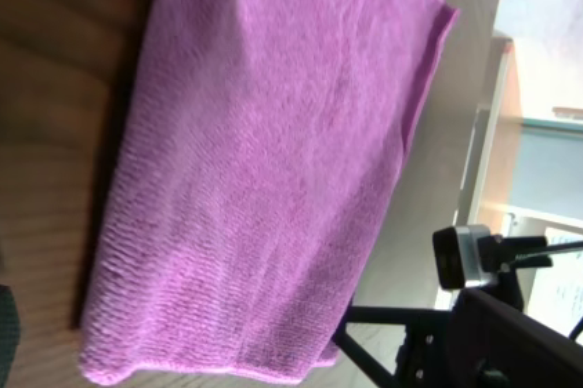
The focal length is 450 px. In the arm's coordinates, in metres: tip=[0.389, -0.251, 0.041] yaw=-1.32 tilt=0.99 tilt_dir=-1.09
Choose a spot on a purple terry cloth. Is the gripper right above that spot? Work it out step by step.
Purple terry cloth: pixel (300, 22)
Where the gripper would land: (69, 246)
Offset right in the picture ≈ 0.120 m
Offset up in the picture ≈ 0.060 m
Picture right, in the arm's axes = (cos(yaw), sin(yaw)) = (cos(-1.32), sin(-1.32)) = (0.248, -0.969)
Picture up, in the arm's axes = (-sin(yaw), cos(yaw)) = (0.969, 0.248)
Move = offset right × picture right + offset up × picture up = 0.120 × (0.248, -0.969) + 0.060 × (0.969, 0.248) = (0.088, -0.101) m
New position = tip + move = (0.389, -0.251) + (0.088, -0.101) = (0.477, -0.352) m
Length of the move = √(0.088² + (-0.101)²) = 0.134 m
Lined up (within 0.02 m)? 0.134 ≥ 0.02, so no
